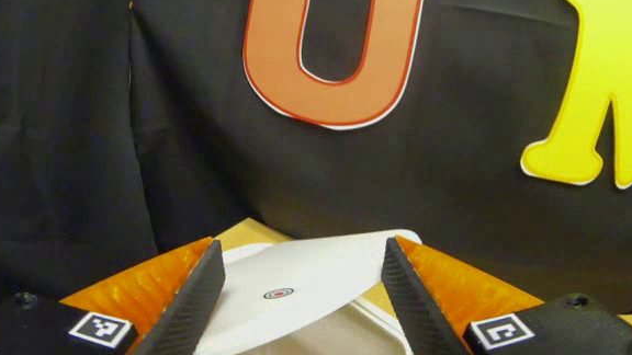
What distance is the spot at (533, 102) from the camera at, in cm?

About 35.5 cm

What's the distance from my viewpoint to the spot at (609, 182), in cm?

About 33.8 cm

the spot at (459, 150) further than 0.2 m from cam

Yes

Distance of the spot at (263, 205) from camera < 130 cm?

Yes

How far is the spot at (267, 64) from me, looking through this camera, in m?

About 0.495 m

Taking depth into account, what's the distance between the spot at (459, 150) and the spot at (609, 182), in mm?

About 220 mm

